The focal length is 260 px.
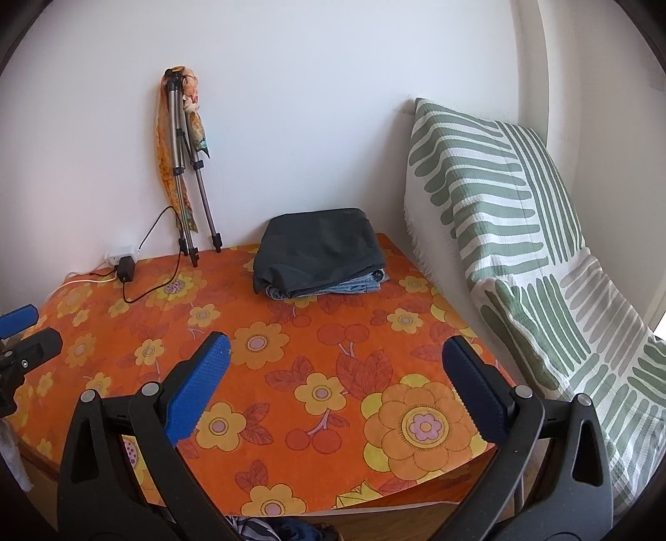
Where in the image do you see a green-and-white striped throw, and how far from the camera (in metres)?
(500, 200), 0.501 metres

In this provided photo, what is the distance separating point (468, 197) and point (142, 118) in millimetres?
817

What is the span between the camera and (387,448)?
23.9 centimetres

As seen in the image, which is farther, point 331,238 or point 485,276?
point 331,238

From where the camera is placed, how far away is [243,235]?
68.3 centimetres

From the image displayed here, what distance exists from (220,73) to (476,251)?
2.329 feet

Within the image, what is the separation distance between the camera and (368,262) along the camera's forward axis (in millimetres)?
478

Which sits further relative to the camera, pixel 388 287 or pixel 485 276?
pixel 388 287

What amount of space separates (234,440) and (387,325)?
30.6 centimetres

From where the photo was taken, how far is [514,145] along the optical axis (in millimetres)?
565

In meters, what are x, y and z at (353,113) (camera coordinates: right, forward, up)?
(0.051, 0.582, 0.387)

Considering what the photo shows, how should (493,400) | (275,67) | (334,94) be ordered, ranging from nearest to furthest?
(493,400) < (275,67) < (334,94)

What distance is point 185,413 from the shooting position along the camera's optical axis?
65 mm

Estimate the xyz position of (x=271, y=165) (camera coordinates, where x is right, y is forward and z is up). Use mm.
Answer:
(-157, 609, 249)

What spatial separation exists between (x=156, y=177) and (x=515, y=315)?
878 millimetres

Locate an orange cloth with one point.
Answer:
(325, 375)

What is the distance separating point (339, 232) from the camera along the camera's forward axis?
0.561m

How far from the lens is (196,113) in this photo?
432 mm

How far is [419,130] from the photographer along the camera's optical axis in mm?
568
